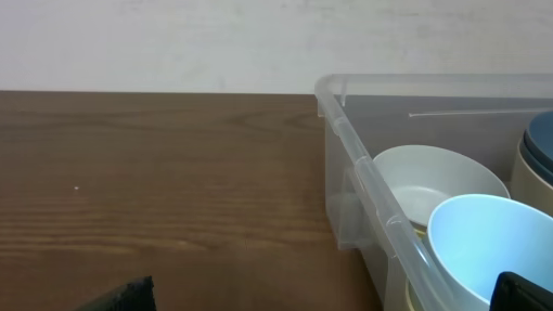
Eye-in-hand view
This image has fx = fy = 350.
Query: Distance from the jaw tips to the container located at (464, 114) along the approach axis? A rough figure will do.
Result: About 276 mm, forward only.
Query: The blue bowl located at (491, 237): left or right of the hand?
Result: right
Query: side-to-side offset of the container located at (464, 114) from fingertips
A rough figure will do.
Result: It comes to 152 mm to the right.
Query: How far back from the lens is the blue bowl located at (491, 237)? A rough figure will do.
Result: Depth: 192 mm.
